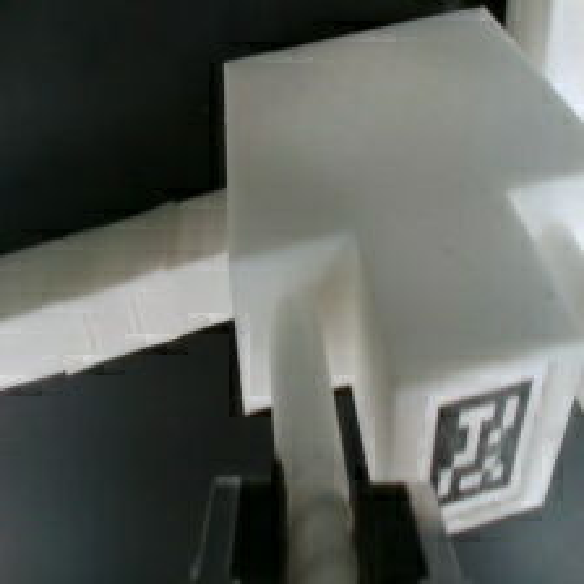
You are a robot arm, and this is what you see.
Report the point-to-point distance between the white block at pixel column 392, row 183 and the surface at column 178, row 251.
10.2 cm
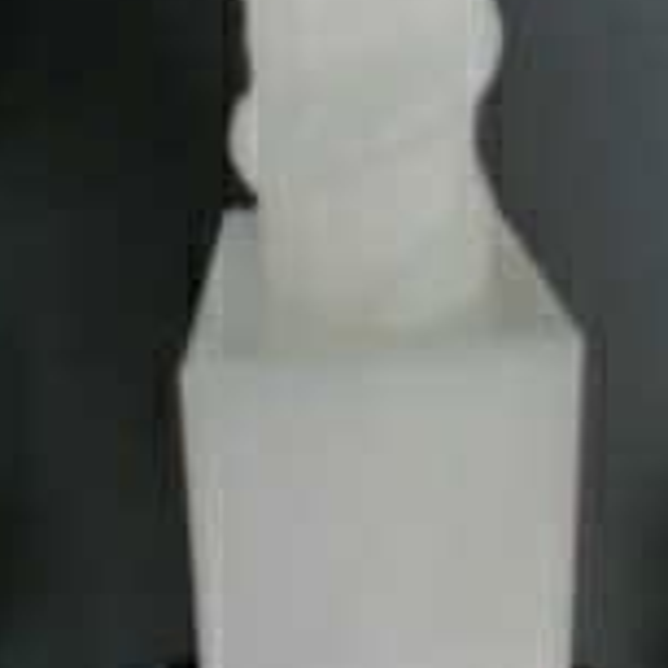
Report the point-to-point distance between the surface at column 154, row 24 and the surface at column 224, row 15.
1.2 cm
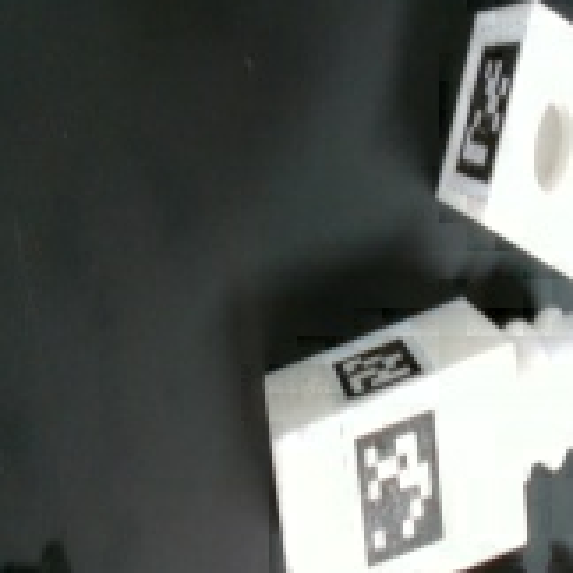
Report the point-to-point distance between the tagged chair block at pixel column 412, row 461 and the surface at column 532, row 132.
5.3 cm
